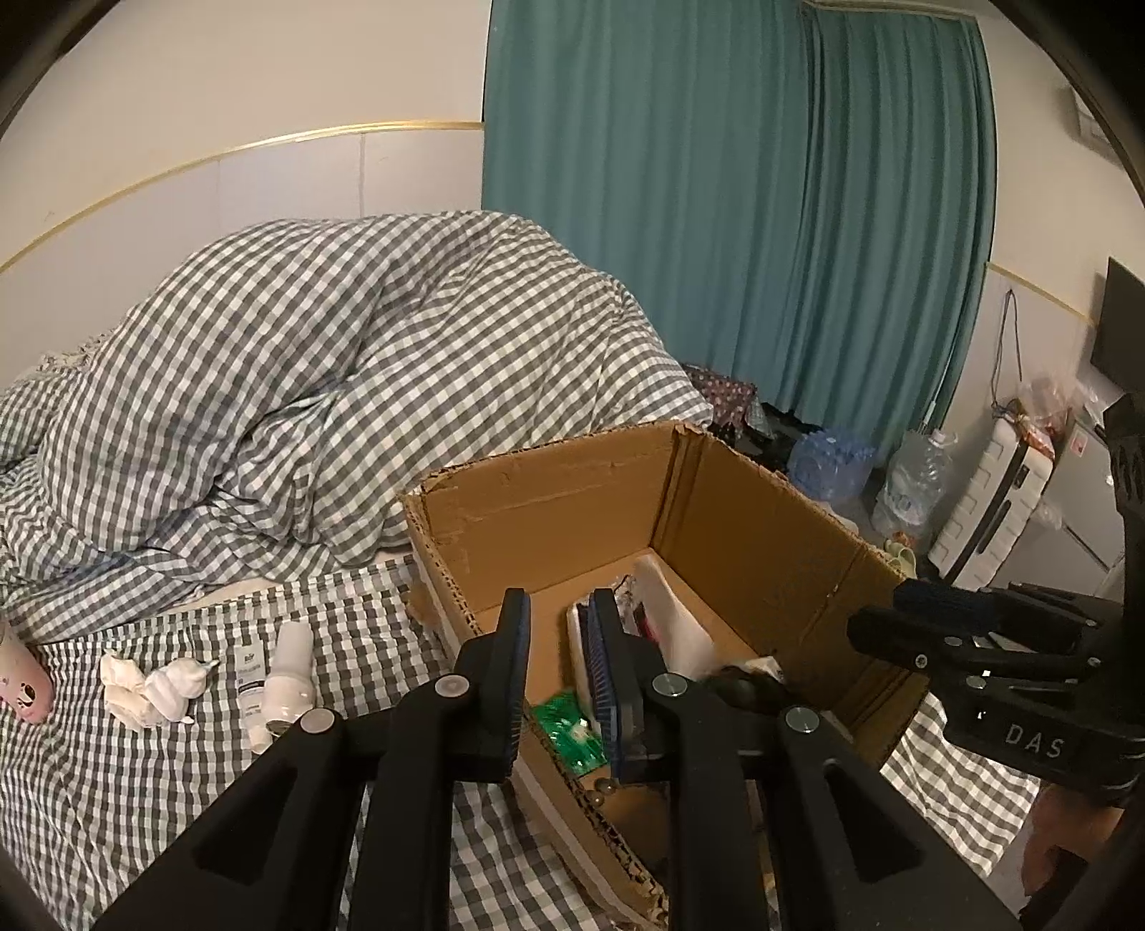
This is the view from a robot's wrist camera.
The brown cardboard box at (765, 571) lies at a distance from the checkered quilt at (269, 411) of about 428 mm.
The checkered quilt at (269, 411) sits 322 mm from the camera.
